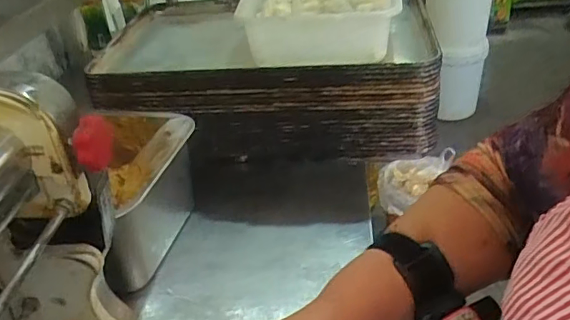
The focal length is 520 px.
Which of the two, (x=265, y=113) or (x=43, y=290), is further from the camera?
(x=265, y=113)

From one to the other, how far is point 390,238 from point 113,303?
12.92 inches

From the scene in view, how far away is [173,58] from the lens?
1.122 m

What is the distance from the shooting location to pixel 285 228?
78.2 centimetres

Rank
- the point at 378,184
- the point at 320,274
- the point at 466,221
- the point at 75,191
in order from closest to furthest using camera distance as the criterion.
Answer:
the point at 466,221
the point at 75,191
the point at 320,274
the point at 378,184

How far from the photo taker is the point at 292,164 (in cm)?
93.4

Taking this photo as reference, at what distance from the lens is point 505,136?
1.386ft

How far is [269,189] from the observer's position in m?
0.956

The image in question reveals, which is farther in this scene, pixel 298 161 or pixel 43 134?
pixel 298 161

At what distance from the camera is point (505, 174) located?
41.4 cm

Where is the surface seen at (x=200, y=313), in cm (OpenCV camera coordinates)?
(-10.7, 19.6, 65.8)

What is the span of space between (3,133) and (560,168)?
0.413m

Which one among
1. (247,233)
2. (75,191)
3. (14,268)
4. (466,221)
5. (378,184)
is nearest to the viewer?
(466,221)

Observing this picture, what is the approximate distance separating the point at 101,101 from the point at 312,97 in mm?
361

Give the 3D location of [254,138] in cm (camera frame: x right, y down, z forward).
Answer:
(-5.3, -3.8, 91.1)

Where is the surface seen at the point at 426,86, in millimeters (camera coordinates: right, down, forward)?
(228, -118, 849)

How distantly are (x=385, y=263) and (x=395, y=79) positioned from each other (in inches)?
19.67

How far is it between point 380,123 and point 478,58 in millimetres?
1977

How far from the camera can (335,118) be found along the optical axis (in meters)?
0.889

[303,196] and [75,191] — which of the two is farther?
[303,196]

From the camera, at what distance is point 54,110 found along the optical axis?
0.416 meters

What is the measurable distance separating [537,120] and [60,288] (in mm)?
460

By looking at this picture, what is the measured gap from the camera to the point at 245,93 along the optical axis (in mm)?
867
